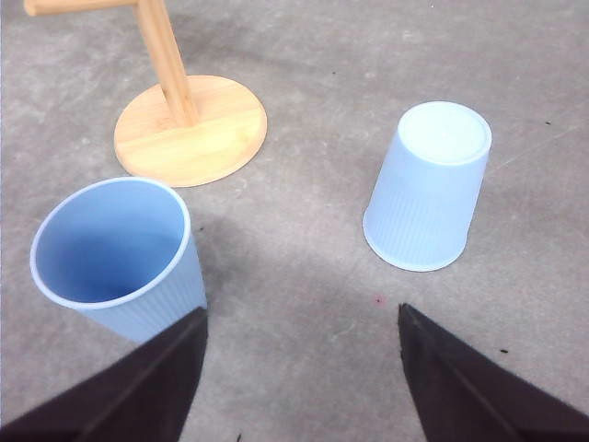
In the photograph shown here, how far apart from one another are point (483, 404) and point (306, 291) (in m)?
0.244

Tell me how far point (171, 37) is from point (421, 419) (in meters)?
0.337

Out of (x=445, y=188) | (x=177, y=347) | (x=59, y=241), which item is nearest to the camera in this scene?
(x=177, y=347)

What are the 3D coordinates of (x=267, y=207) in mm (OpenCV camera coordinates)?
(-31, -11, 365)

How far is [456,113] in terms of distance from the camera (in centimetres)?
26.7

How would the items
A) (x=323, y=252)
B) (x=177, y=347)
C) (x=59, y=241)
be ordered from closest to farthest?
(x=177, y=347), (x=59, y=241), (x=323, y=252)

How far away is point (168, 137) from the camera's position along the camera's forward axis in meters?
0.400

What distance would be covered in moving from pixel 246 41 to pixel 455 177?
1.182 feet

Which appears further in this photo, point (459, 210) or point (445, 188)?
point (459, 210)

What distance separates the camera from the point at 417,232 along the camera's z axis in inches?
11.52

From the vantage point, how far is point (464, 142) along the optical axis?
25.4cm

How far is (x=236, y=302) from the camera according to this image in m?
0.315

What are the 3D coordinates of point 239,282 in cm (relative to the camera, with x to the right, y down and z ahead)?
(-4.9, 4.9, 32.4)

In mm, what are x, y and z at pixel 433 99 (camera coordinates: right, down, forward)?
(138, -126, 438)

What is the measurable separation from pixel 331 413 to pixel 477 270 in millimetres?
154

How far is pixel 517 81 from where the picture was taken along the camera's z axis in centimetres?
44.9

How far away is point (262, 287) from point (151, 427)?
23.4 centimetres

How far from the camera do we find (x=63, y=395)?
0.078 metres

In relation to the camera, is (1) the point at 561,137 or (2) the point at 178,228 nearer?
(2) the point at 178,228

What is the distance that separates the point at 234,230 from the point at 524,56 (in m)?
0.384

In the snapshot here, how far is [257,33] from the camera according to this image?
20.54 inches

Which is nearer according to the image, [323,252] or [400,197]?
[400,197]

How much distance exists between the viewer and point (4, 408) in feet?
0.909
